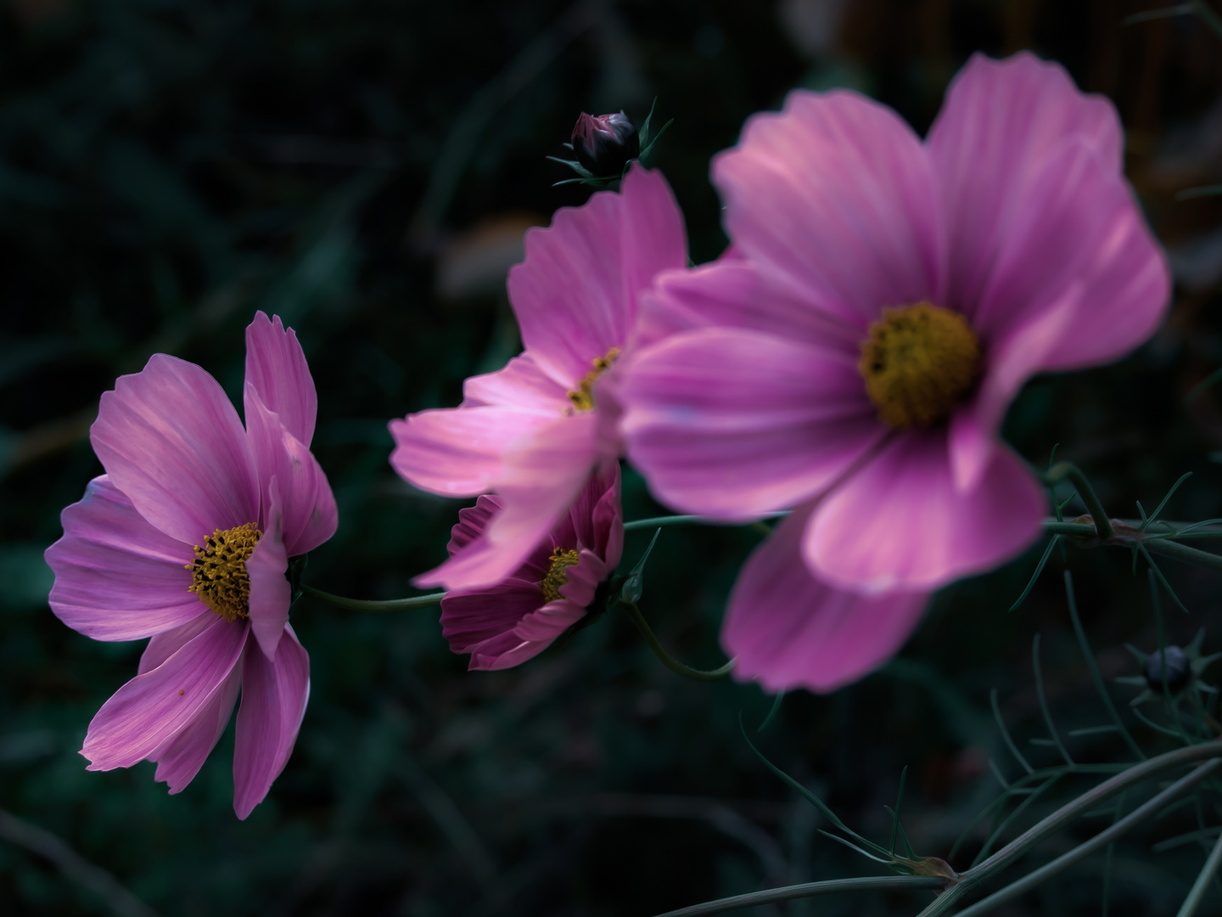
Physically, the large pink cosmos flower near [883, 347] is about 3in in length.
From where the picture was taken, the pink petal near [1005, 155] is about 5in away.
